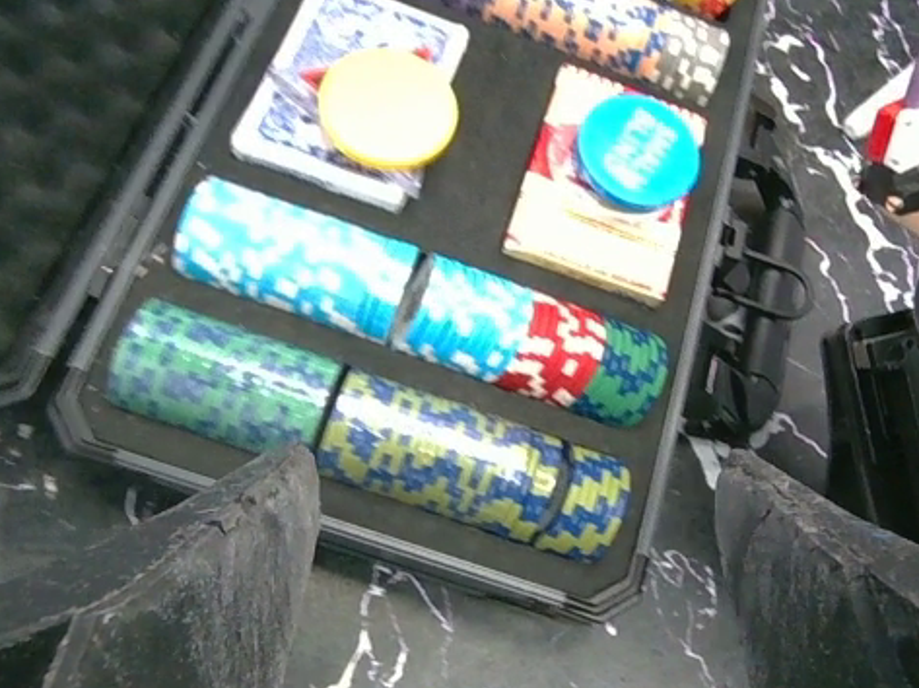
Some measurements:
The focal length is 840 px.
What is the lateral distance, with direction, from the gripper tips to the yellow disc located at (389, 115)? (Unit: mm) 48 mm to the left.
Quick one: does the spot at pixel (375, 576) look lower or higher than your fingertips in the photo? Lower.
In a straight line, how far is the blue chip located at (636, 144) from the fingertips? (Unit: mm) 209 mm.
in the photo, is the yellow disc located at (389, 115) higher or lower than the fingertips Higher.
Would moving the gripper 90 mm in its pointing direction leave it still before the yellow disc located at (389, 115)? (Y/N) Y.
